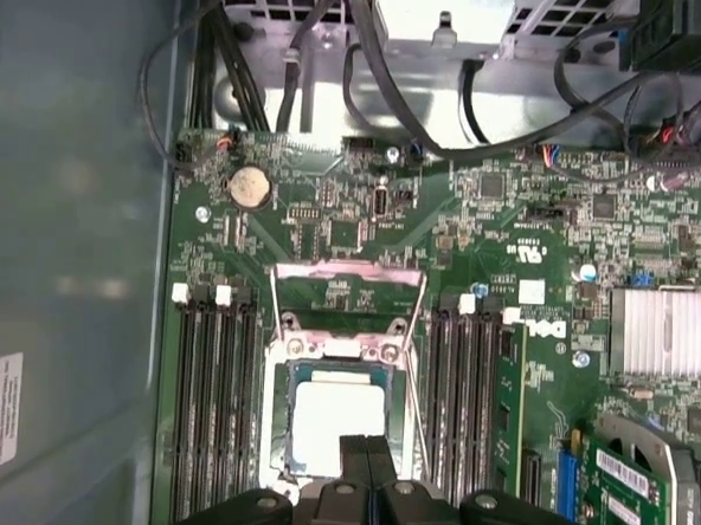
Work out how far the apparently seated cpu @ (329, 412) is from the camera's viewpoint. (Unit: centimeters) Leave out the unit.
22.6
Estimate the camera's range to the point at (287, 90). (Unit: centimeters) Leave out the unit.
25.5
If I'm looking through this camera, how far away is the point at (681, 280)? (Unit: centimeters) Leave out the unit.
24.1
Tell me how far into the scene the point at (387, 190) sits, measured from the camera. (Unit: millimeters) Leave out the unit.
239
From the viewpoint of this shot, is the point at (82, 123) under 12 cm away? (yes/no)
No.
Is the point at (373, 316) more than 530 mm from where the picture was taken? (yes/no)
No.
